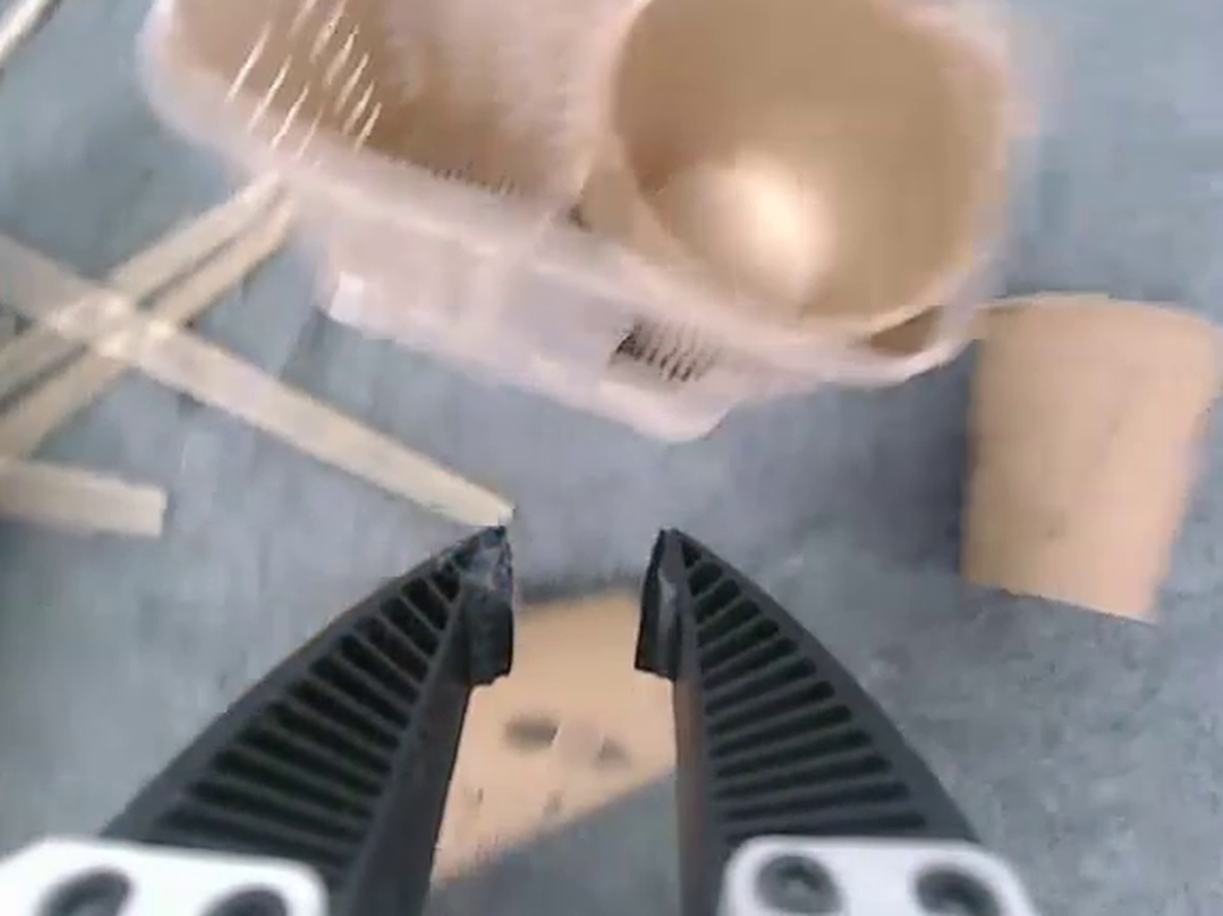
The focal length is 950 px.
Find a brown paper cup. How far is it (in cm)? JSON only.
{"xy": [1096, 391], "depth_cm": 26.9}
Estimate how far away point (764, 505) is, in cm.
31.7
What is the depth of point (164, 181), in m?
0.315
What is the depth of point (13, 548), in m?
0.291
